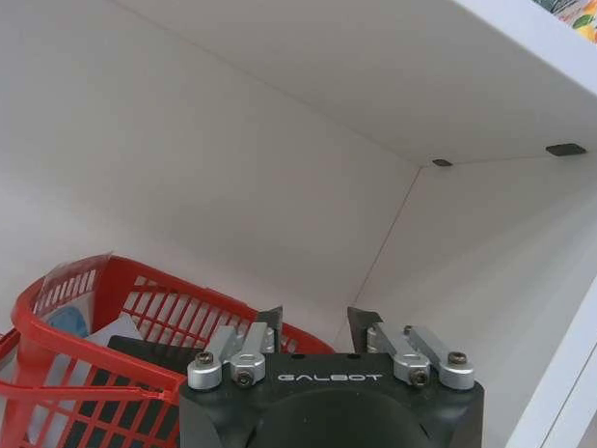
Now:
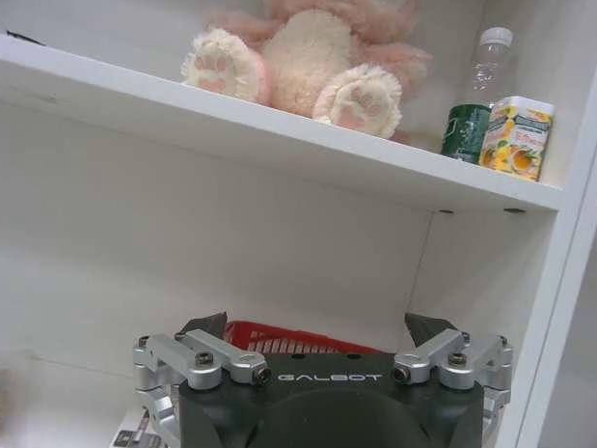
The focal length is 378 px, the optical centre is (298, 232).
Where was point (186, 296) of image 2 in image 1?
[51, 208]
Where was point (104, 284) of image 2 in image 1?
out of view
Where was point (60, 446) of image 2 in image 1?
out of view
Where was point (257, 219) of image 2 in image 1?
[177, 119]
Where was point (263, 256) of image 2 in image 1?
[177, 174]
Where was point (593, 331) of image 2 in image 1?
hidden
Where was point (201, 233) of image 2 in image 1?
[89, 119]
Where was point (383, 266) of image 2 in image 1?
[341, 224]
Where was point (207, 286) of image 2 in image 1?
[86, 199]
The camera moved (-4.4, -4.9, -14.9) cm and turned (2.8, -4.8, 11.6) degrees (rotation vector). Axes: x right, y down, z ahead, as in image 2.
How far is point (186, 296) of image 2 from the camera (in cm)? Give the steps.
In image 1: (51, 208)
Lens distortion: small
Corrected for the turn = (51, 208) rotated by (-2.8, 4.8, -11.6) degrees = (96, 272)
Parallax in x = 96 - 186 = -90 px
Pixels from centre = 96 - 298 = -202 px
Depth = (focal length * move right - pixels from centre * move ahead) / parallax = (378 * (-4.4) - (-202) * (-14.9)) / (-90) = (-1663.2 - 3009.8) / (-90) = -4673 / (-90) = 51.9 cm
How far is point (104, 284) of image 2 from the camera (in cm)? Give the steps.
In image 1: out of view, so can't triangulate
Depth by eye ≈ 50.0 cm
